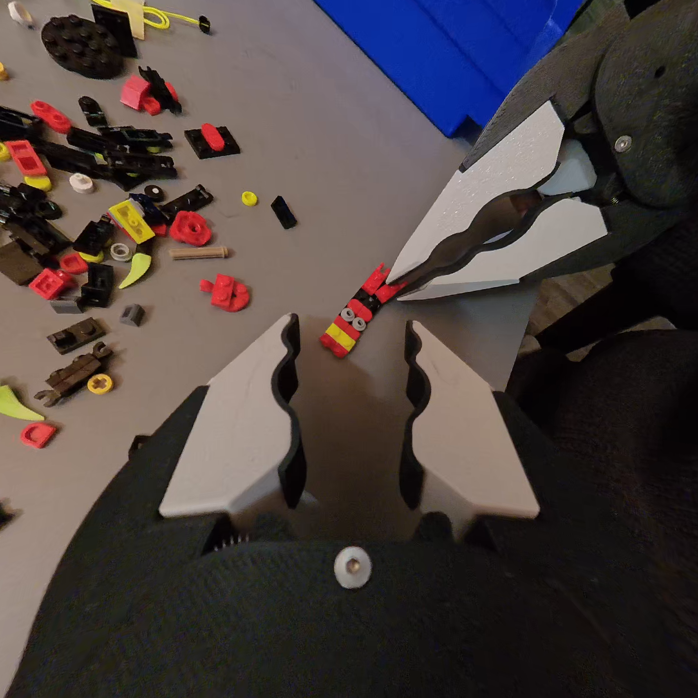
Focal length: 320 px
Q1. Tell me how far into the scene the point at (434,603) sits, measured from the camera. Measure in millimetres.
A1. 45 mm.

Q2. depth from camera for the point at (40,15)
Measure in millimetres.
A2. 168 mm.

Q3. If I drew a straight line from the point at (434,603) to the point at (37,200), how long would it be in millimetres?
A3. 199 mm.

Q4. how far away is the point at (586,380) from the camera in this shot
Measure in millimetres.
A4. 215 mm.

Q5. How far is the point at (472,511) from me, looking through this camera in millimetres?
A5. 61 mm.

